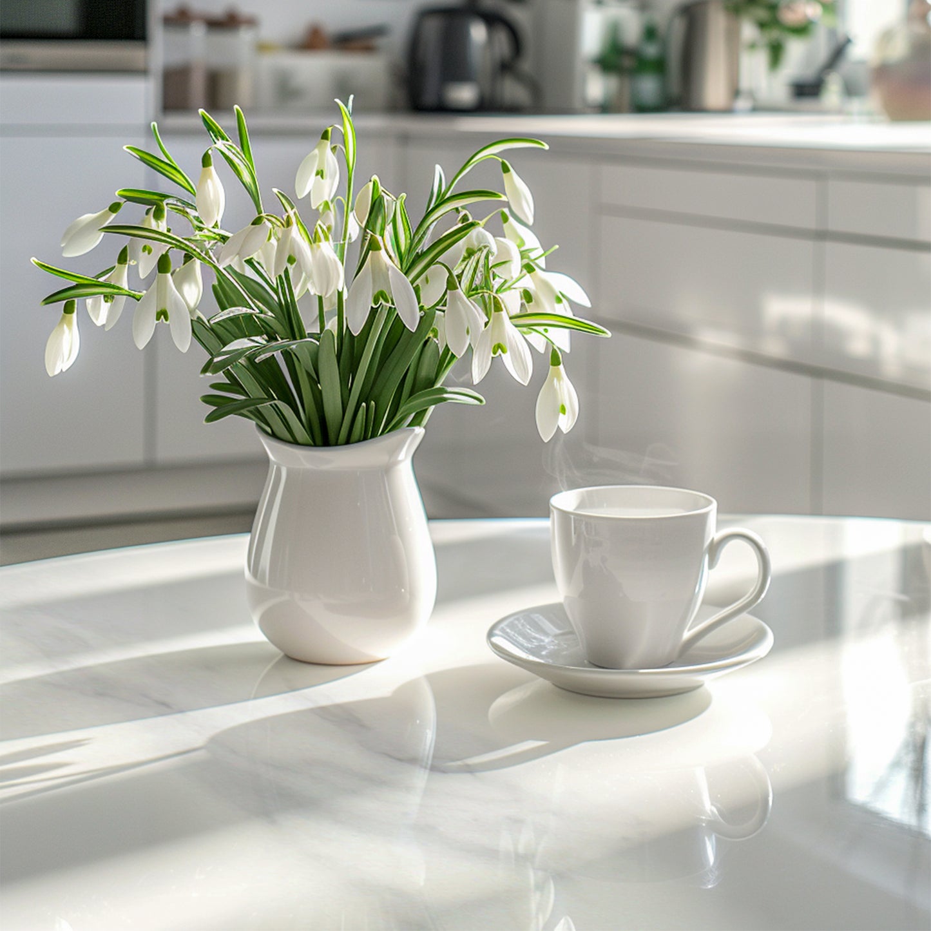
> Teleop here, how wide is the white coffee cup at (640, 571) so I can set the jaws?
3.9 inches.
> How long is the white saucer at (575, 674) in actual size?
5.7 inches.
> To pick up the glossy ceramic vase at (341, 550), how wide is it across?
3.9 inches.
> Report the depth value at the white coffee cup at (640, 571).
42.4 inches.
